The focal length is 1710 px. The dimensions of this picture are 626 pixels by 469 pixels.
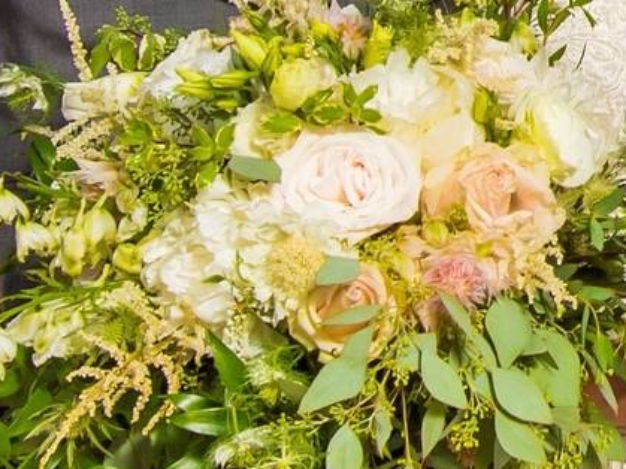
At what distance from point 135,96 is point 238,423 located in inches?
9.4

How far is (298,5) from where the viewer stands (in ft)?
3.76

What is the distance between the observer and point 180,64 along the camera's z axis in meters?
1.15

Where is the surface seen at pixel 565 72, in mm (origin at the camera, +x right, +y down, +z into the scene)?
(174, -112, 1168)

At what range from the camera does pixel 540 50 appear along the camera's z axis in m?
1.17

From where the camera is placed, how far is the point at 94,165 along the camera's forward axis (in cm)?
115

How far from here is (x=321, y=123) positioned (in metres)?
1.09

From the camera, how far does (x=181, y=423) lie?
1.08 metres

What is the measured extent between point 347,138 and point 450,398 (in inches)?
7.0

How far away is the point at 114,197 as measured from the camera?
1.15 m

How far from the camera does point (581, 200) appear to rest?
113 centimetres

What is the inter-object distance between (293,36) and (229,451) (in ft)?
0.93

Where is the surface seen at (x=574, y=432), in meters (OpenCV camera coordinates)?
(0.17, 0.13, 1.10)

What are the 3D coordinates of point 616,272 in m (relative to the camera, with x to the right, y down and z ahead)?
(0.20, 0.03, 1.14)

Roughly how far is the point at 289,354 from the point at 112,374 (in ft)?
0.37

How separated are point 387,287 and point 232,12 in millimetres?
539

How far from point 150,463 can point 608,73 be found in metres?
0.67

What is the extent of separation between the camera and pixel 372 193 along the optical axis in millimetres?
1057
